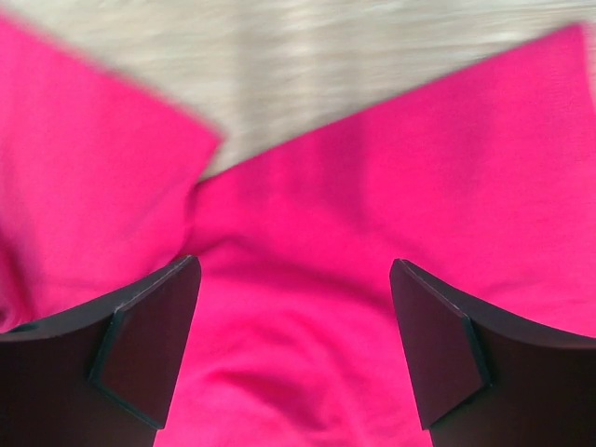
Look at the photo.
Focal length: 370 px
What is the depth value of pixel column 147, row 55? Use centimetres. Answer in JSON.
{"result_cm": 22.0}
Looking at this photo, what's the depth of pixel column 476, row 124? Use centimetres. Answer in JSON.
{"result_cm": 19.9}
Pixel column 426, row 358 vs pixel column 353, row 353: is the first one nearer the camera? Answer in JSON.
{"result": true}
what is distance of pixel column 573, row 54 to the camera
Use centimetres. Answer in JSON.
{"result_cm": 18.3}
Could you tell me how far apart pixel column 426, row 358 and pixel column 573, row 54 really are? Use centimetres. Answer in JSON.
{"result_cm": 17.7}
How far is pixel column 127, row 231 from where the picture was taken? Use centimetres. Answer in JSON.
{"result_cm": 25.3}
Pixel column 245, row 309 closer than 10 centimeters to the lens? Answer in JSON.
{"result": false}
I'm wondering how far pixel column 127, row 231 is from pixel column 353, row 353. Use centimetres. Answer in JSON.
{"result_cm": 17.6}
